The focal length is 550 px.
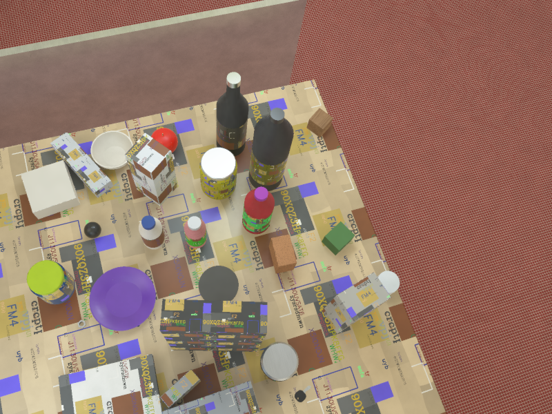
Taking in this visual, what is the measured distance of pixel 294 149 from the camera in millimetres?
1462

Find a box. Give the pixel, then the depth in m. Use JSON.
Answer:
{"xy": [282, 254], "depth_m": 1.284}

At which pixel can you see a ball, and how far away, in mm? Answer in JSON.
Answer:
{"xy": [92, 230], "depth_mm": 1290}

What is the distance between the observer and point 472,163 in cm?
221.3

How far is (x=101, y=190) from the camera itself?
1.34 meters

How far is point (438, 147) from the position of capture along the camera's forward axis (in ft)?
7.30

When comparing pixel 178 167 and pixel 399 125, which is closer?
pixel 178 167

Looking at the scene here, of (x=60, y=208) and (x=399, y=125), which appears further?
(x=399, y=125)

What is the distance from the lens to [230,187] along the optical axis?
4.399 feet

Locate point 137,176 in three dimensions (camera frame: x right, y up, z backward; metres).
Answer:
(-0.320, 0.071, -1.271)

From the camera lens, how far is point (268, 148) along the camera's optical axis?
3.910ft

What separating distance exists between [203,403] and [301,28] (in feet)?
5.64

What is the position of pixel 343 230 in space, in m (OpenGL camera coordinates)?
(0.165, -0.058, -1.344)

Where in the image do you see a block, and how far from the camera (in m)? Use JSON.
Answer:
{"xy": [319, 122], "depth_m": 1.446}

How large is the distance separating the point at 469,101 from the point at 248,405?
169.4 cm

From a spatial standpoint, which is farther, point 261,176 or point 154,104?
point 154,104

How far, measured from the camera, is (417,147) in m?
2.21

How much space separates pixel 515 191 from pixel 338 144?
106.1cm

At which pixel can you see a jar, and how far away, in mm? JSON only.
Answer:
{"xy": [218, 173], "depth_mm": 1275}

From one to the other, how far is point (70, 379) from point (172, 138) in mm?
604

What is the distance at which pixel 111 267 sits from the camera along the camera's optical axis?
1.30 metres
